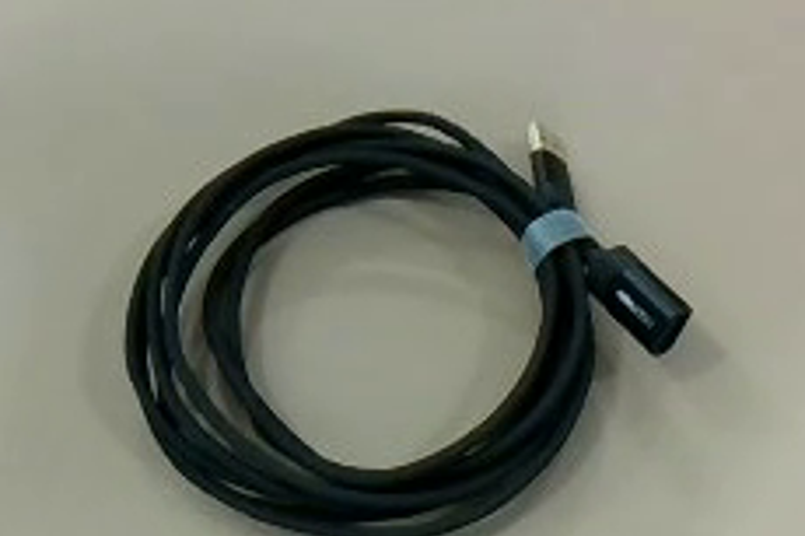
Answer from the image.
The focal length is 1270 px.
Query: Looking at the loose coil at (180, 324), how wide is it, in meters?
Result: Around 0.152 m.
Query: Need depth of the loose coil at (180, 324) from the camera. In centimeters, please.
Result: Around 37.2 cm.
